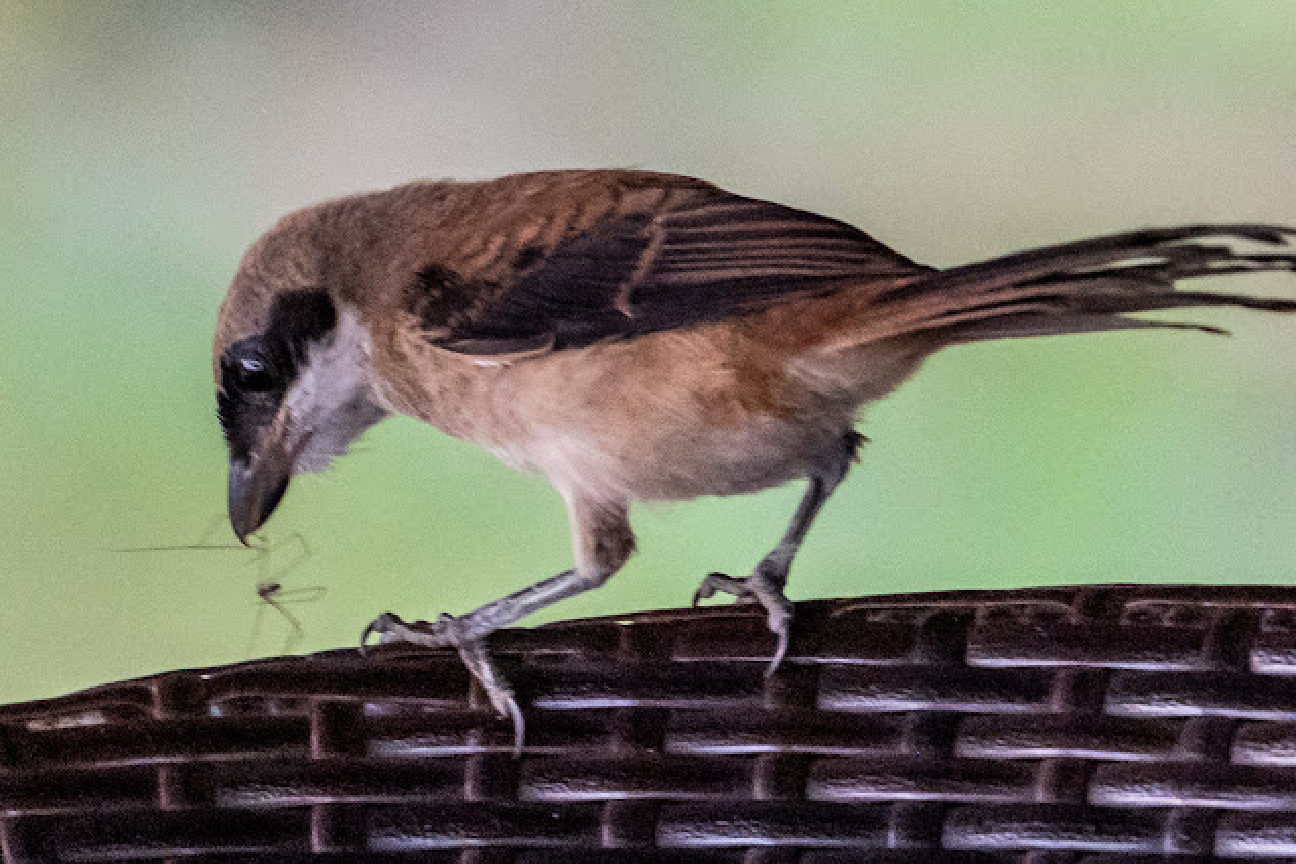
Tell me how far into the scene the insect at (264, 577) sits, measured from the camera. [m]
Close to 0.25 m.
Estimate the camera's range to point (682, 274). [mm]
The camera is 204 mm from point (682, 274).
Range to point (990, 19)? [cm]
The camera is 26 cm from point (990, 19).
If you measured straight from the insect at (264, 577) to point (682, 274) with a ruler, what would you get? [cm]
The distance is about 8 cm.
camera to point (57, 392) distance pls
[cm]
It's roughly 25 cm from the lens.
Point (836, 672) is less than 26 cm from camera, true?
Yep.
